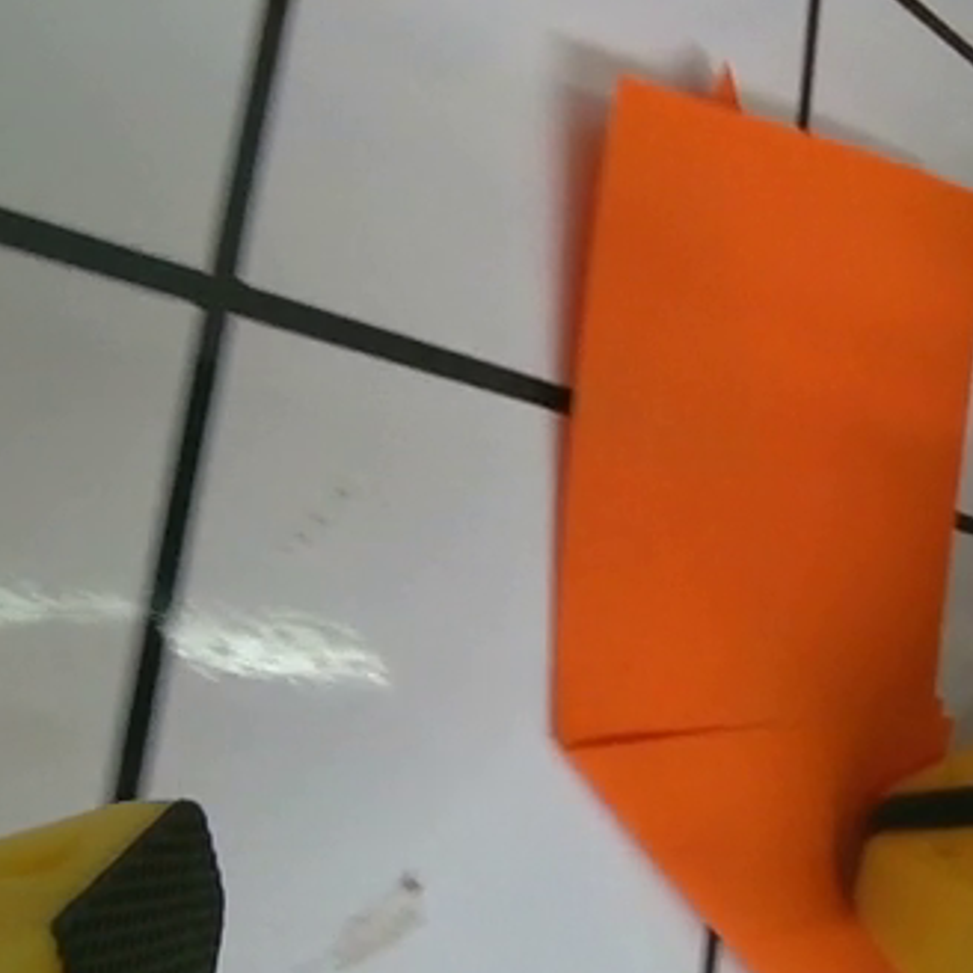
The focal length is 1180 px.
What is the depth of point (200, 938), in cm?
9.3
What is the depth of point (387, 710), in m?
0.145
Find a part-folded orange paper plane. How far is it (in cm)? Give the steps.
Pixel: (778, 304)
Edge pixels: (749, 965), (785, 126)
Apparent size = √((785 - 749)² + (965 - 126)²) = 840 px
Real size ≈ 13.8 cm
Depth = focal length × real size / apparent size = 1180 × 13.8 / 840 = 19.4 cm
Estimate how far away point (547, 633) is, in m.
0.164
